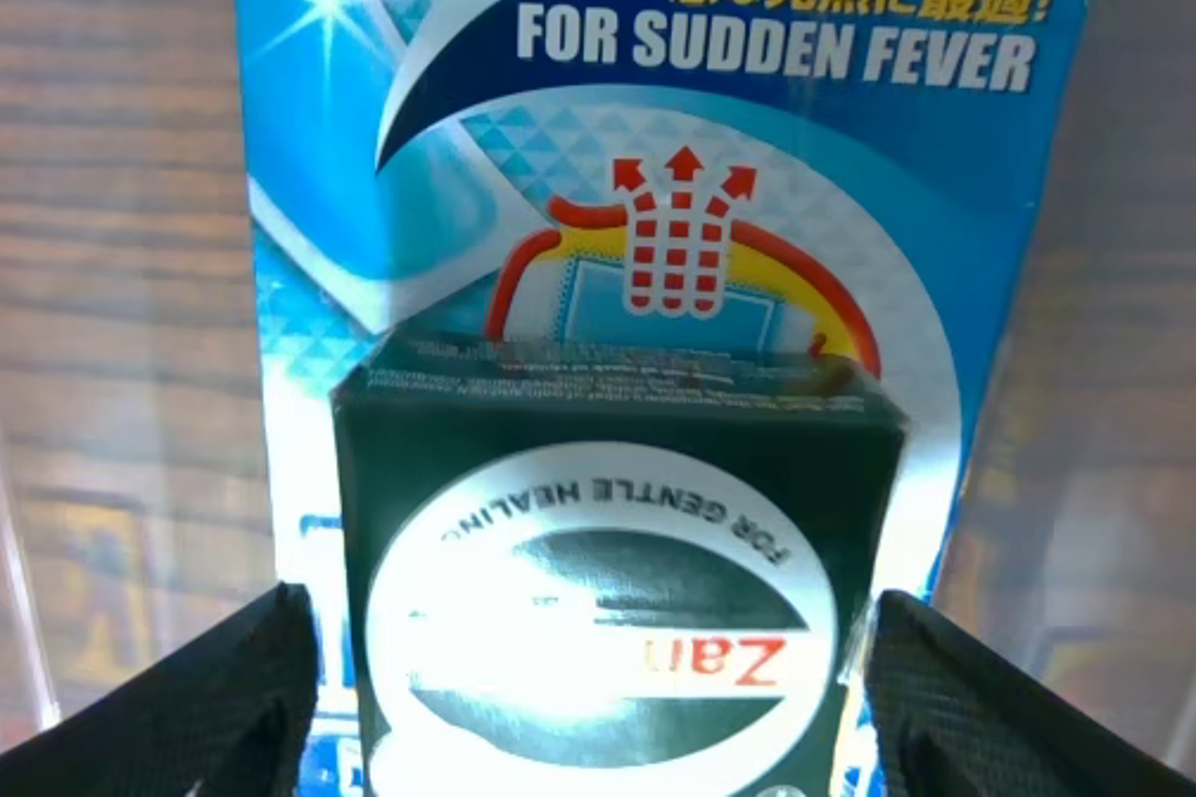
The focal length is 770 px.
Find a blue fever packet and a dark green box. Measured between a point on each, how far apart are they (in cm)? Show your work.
Blue fever packet: pixel (670, 160), depth ~ 9.7 cm
Dark green box: pixel (622, 513), depth ~ 8.4 cm
Offset in the image plane ~ 4.3 cm
Depth offset = 9.7 - 8.4 = 1.3 cm
Straight-line distance = sqrt(offset in the image plane**2 + depth offset**2) = sqrt(4.3**2 + 1.3**2) = 4.5 cm
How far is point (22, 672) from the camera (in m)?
0.171
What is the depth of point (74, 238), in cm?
13.7
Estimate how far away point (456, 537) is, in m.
0.084
